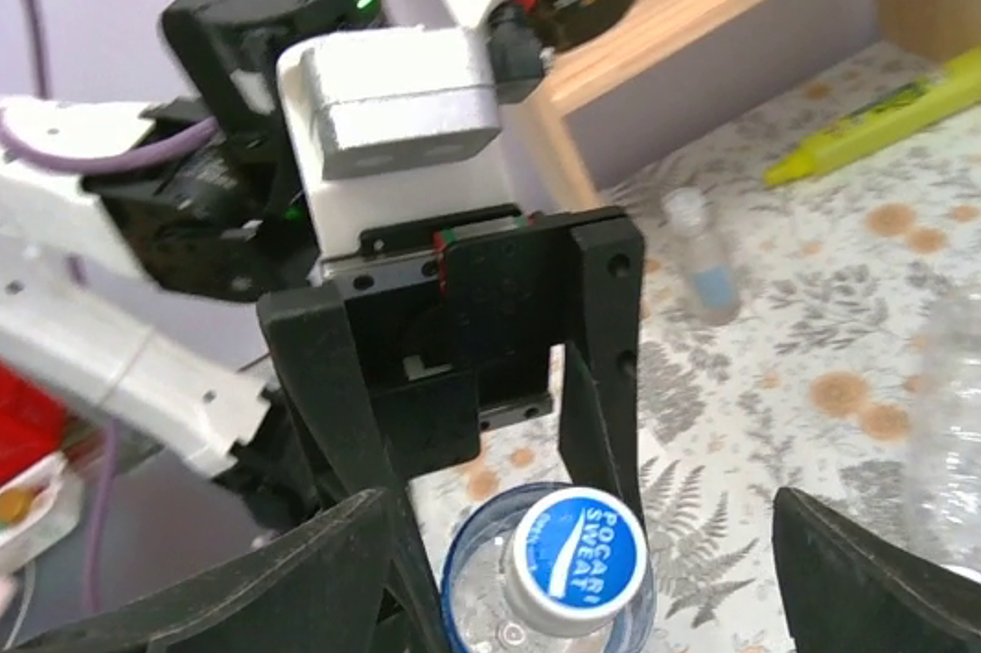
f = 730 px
<question>Which half of the frame is the better place to drop a tool that must not touch the white cap located at x=687, y=206, right or left? Answer in JSON.</question>
<answer>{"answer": "left"}</answer>
<question>Scanning upward from the bottom edge of the image, which of the small bottle located at x=547, y=596 or the white cap located at x=687, y=206 do you hit last? Answer in JSON.</question>
<answer>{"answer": "the white cap"}</answer>
<question>From the viewpoint of someone looking back toward the camera, is the white cap located at x=687, y=206 on their left or right? Answer in JSON.</question>
<answer>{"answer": "left"}</answer>
